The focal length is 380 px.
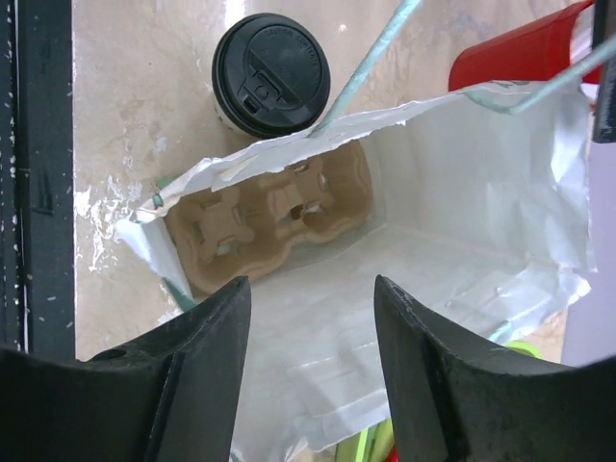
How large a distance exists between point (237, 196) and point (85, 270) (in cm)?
15.6

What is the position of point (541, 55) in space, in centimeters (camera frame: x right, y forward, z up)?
(21.7, 35.9, 17.4)

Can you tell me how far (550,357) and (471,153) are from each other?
530 mm

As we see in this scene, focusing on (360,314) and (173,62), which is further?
(173,62)

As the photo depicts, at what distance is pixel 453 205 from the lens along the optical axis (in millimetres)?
286

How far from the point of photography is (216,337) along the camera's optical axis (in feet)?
0.31

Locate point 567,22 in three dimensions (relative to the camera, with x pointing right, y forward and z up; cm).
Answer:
(23.0, 34.1, 19.5)

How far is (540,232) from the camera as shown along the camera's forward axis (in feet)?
0.75

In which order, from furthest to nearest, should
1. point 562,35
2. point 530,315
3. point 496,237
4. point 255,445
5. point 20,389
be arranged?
point 562,35, point 496,237, point 530,315, point 255,445, point 20,389

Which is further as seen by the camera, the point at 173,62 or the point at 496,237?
the point at 173,62

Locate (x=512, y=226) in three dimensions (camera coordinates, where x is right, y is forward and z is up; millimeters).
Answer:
(127, 243, 7)

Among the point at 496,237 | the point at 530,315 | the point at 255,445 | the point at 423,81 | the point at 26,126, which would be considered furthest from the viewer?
the point at 423,81

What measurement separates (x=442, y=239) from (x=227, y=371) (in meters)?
0.23

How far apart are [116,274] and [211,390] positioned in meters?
0.31

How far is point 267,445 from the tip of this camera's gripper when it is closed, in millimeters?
69

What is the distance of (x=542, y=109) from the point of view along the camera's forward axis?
0.664 feet

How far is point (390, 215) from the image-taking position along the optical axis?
368 millimetres

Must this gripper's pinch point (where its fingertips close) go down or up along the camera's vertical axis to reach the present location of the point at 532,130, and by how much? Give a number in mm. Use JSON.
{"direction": "up", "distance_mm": 79}

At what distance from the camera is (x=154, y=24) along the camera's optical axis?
342mm

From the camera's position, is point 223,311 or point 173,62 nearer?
point 223,311

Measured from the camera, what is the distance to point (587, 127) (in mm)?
193

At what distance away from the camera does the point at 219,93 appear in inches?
10.52

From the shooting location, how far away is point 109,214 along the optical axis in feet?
1.14

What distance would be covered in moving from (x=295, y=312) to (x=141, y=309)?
7.17 inches

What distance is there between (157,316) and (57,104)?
21.1 cm

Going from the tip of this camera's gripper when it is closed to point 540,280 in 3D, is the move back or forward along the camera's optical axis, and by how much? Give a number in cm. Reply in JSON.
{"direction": "forward", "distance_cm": 7.4}

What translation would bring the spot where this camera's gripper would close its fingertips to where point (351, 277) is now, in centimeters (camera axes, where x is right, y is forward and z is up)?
(3.2, 16.8, -1.6)
